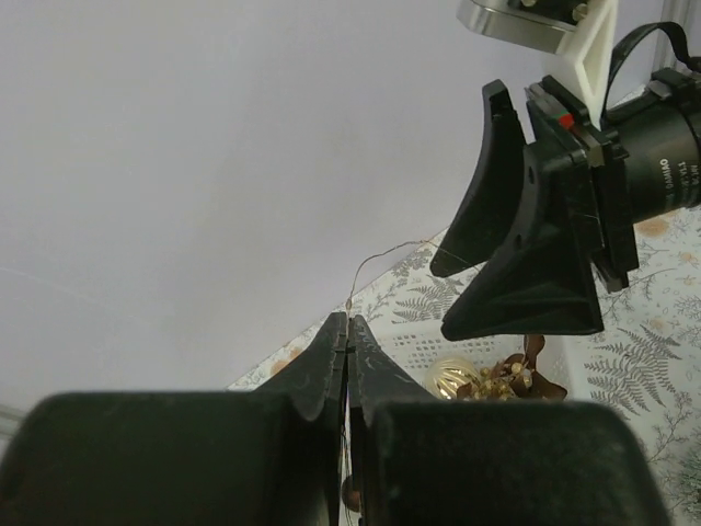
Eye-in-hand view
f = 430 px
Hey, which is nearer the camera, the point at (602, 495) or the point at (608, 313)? The point at (602, 495)
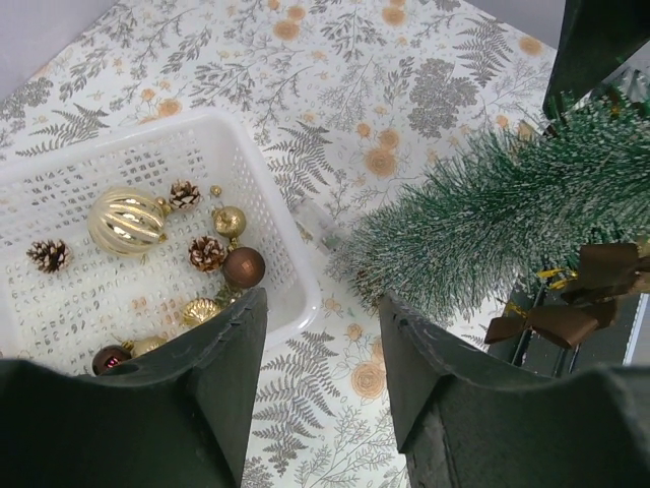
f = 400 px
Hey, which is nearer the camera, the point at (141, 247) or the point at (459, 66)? The point at (141, 247)
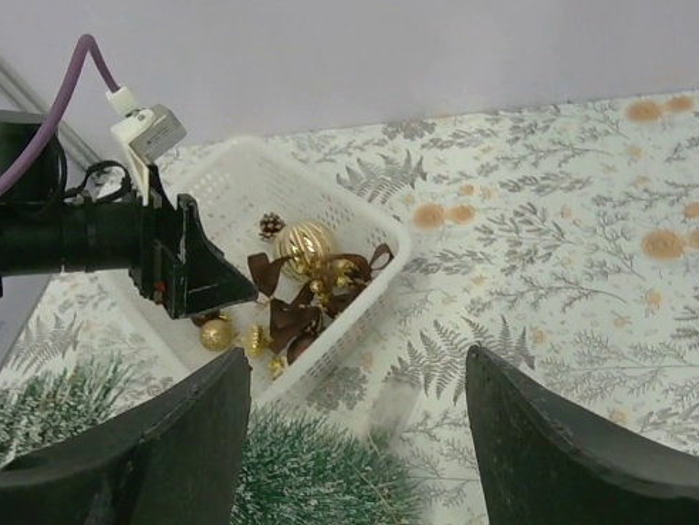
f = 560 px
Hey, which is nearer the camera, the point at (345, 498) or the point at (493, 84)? The point at (345, 498)
